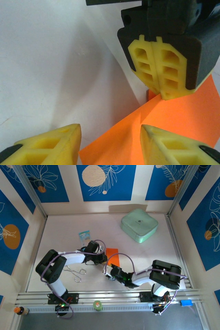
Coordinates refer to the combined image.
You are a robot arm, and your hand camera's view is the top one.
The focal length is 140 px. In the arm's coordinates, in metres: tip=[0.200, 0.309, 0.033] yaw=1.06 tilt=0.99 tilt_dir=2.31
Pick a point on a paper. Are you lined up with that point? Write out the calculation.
Paper: pixel (172, 110)
Going straight down, the gripper lands at: (100, 133)
Gap right in the image ≈ 0.077 m
Gap up in the image ≈ 0.026 m
Image right, in the arm's axes = (cos(yaw), sin(yaw)) = (cos(1.06), sin(1.06)) = (0.489, 0.872)
Image up, in the arm's axes = (-sin(yaw), cos(yaw)) = (-0.872, 0.489)
Move = gap right × image right + gap up × image up = 0.077 × (0.489, 0.872) + 0.026 × (-0.872, 0.489) = (0.015, 0.080) m
Goal = tip + move = (0.200, 0.309) + (0.015, 0.080) = (0.215, 0.389) m
Length of the move = √(0.015² + 0.080²) = 0.081 m
Lined up (within 0.02 m)? 0.081 ≥ 0.02, so no
